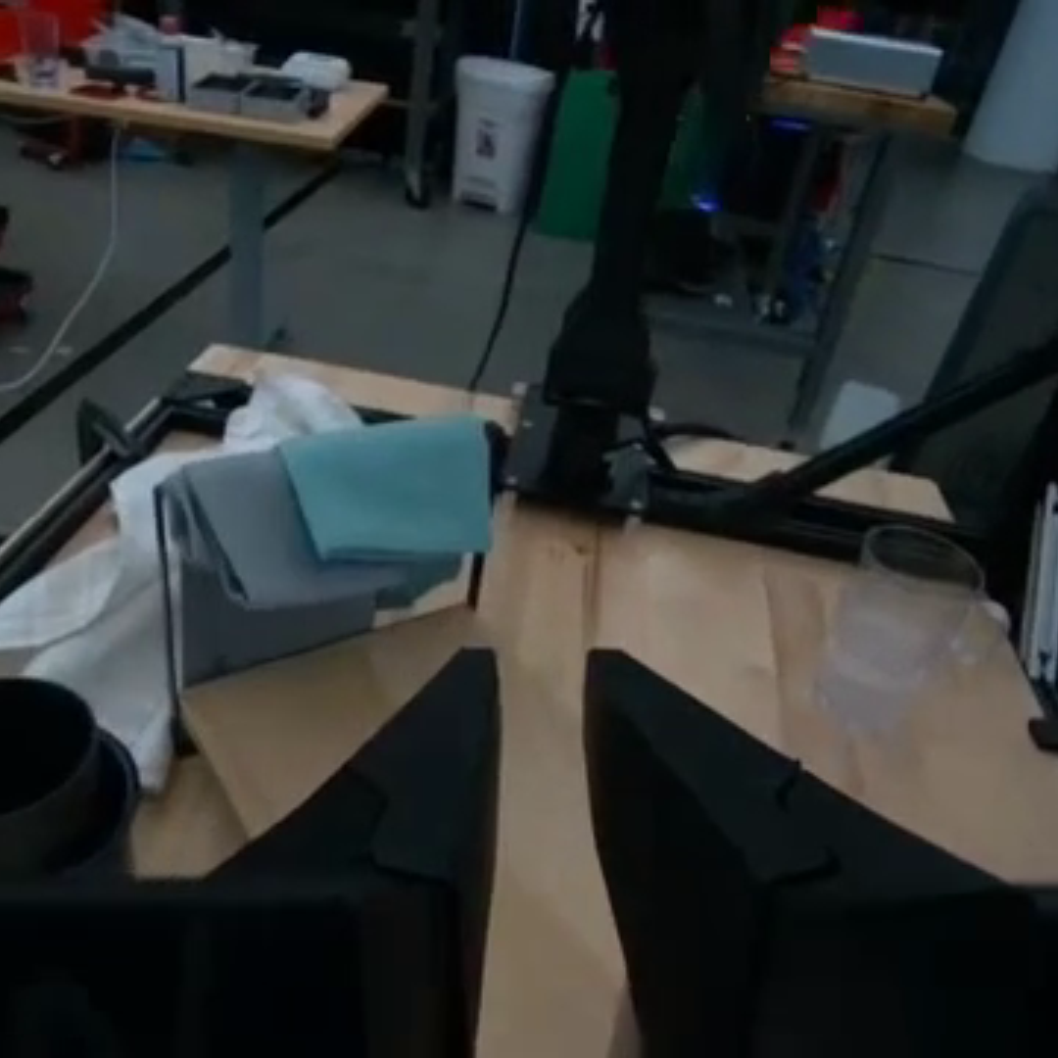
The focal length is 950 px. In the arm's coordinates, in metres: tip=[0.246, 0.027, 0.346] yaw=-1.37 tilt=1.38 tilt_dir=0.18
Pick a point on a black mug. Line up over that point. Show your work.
Black mug: at (10, 780)
Spot straight below the gripper: below the picture
Error right in the picture ≈ -0.187 m
Error up in the picture ≈ 0.222 m
Picture right, in the arm's axes = (cos(yaw), sin(yaw)) = (cos(-1.37), sin(-1.37)) = (0.199, -0.980)
Picture up, in the arm's axes = (-sin(yaw), cos(yaw)) = (0.980, 0.199)
Move = error right × picture right + error up × picture up = -0.187 × (0.199, -0.980) + 0.222 × (0.980, 0.199) = (0.180, 0.227) m
New position = tip + move = (0.246, 0.027) + (0.180, 0.227) = (0.426, 0.254) m
Distance to move = √(0.180² + 0.227²) = 0.290 m
Lined up before the move (within 0.02 m)? 0.290 ≥ 0.02, so no
